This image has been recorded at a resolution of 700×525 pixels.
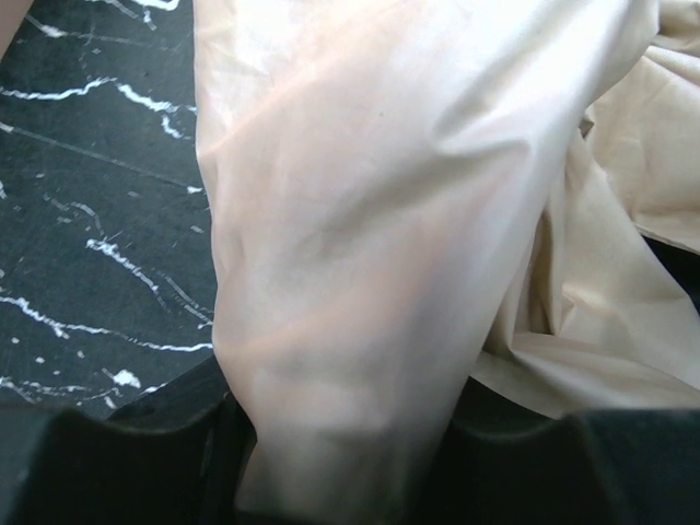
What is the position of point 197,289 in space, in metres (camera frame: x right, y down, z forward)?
(-0.050, 0.009, 0.153)

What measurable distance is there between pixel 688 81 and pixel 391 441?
119 millimetres

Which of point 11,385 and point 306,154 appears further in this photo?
point 11,385

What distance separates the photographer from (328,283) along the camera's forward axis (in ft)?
0.227

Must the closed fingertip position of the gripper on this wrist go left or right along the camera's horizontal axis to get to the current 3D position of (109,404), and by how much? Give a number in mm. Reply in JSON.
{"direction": "left", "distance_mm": 77}

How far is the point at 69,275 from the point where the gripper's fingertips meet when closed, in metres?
0.088

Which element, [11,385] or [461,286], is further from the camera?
[11,385]

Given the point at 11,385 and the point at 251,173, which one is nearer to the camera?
the point at 251,173

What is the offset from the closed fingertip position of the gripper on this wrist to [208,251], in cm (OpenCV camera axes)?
(-4.0, -2.3, 0.2)

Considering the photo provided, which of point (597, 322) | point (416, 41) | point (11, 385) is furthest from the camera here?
point (11, 385)

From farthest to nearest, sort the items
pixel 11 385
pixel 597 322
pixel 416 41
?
pixel 11 385 > pixel 597 322 > pixel 416 41

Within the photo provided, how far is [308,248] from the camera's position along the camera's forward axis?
0.069m

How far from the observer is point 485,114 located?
0.070 m

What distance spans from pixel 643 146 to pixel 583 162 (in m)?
0.018

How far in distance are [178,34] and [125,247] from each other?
68 mm

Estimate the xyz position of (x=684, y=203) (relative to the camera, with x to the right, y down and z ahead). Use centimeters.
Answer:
(8.8, -1.5, 12.6)

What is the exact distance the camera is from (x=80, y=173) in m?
0.147

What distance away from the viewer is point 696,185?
0.123 meters

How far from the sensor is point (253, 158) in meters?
0.073

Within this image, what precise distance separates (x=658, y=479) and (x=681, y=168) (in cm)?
11.8

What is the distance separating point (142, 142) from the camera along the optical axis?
14.5 cm

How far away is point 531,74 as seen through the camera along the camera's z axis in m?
0.073

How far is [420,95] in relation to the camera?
67mm

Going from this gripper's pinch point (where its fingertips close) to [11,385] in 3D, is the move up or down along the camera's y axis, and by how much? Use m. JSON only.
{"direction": "down", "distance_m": 0.024}

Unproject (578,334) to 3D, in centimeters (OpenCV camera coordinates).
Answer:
(6.0, 1.9, 12.5)

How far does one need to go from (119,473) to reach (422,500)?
0.051m

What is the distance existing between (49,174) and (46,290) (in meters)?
0.038
